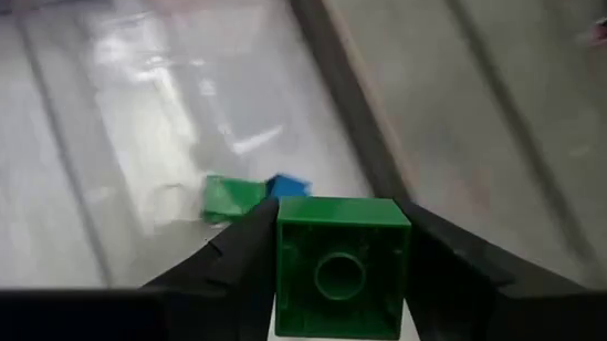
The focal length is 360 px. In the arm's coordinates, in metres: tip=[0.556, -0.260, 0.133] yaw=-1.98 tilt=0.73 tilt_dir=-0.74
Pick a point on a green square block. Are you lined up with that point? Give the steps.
Green square block: at (342, 267)
Where the gripper would land if lowered straight down: (330, 218)
Offset right in the image ≈ -0.003 m
Offset up in the image ≈ -0.015 m
Image right, in the arm's axes = (cos(yaw), sin(yaw)) = (cos(-1.98), sin(-1.98)) = (-0.398, -0.917)
Image up, in the arm's axes = (-sin(yaw), cos(yaw)) = (0.917, -0.398)
Move = offset right * image right + offset up * image up = -0.003 * (-0.398, -0.917) + (-0.015) * (0.917, -0.398) = (-0.013, 0.009) m
Goal = tip + move = (0.556, -0.260) + (-0.013, 0.009) = (0.543, -0.251) m
Length of the move = sqrt((-0.013)^2 + 0.009^2) = 0.016 m
Lined up (within 0.02 m)? 0.016 < 0.02, so yes
